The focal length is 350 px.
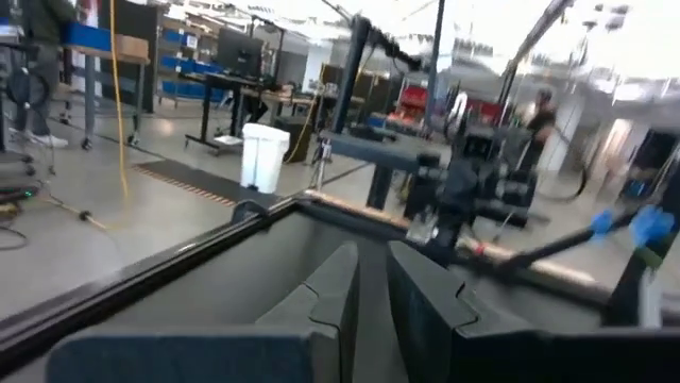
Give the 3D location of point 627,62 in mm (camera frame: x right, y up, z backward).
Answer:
(3462, 1613, -4142)

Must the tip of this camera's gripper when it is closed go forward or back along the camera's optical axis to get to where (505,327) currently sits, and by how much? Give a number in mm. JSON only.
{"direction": "back", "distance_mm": 53}

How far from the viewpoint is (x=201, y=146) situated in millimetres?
4642

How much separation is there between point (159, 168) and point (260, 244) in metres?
3.39

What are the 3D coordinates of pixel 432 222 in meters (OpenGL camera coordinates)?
(0.226, -0.070, -0.866)

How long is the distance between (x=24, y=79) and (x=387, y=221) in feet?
10.30

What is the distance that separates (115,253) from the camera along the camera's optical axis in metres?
2.03

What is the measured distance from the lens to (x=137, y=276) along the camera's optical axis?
44.4 centimetres

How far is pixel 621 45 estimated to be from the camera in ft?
13.47

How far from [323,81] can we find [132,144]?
2685mm

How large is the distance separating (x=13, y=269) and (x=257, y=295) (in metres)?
2.00

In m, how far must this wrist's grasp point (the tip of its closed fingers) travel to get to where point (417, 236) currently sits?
0.70

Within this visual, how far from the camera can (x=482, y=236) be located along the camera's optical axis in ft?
2.88

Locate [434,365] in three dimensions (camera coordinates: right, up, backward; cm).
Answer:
(1.8, -3.4, -6.7)

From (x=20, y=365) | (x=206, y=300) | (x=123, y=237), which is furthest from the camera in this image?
(x=123, y=237)

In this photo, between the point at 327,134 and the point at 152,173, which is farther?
the point at 152,173

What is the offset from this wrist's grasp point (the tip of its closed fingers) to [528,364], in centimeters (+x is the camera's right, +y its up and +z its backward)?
(1.1, 0.0, 7.1)

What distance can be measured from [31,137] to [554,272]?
3670 millimetres

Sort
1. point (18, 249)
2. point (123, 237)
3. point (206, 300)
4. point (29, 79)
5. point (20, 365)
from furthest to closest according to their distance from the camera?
point (29, 79), point (123, 237), point (18, 249), point (206, 300), point (20, 365)

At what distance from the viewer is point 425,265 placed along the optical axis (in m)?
0.09

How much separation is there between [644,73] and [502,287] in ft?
16.64

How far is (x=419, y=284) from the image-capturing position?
0.247 ft

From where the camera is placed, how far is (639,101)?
166.24 inches

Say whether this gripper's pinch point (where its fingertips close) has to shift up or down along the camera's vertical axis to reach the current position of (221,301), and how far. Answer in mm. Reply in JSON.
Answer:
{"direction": "down", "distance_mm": 125}

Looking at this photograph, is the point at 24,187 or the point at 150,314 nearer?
the point at 150,314

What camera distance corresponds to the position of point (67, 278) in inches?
69.00

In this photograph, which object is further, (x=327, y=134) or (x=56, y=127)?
(x=56, y=127)
